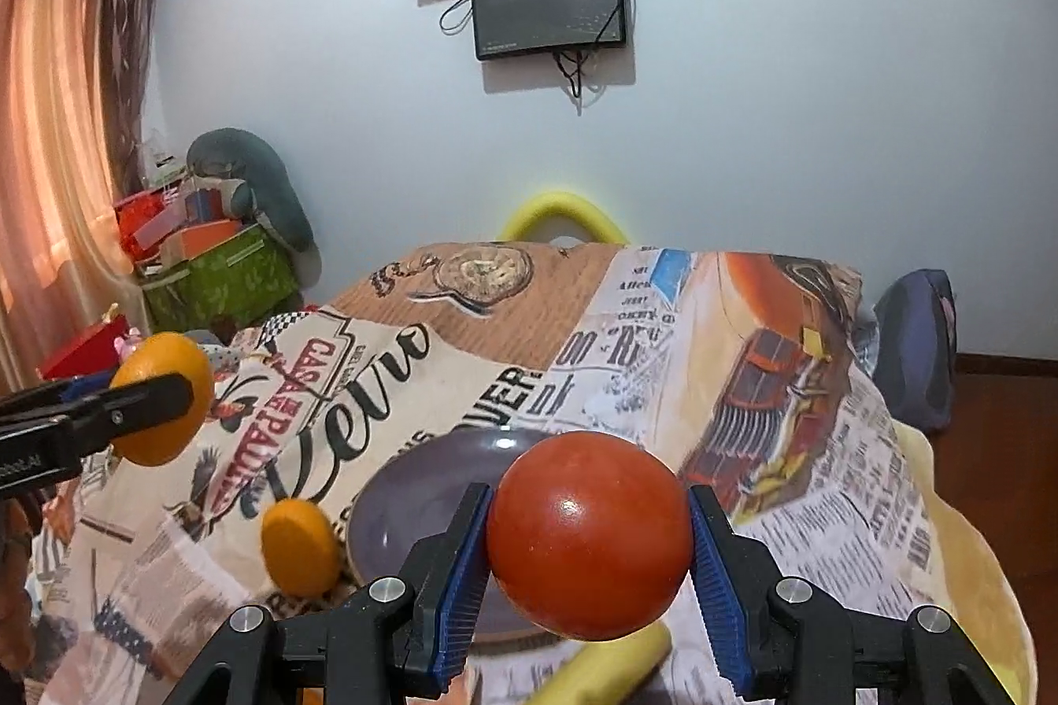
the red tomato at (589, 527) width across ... 4.3 cm
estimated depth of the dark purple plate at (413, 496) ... 33.8 cm
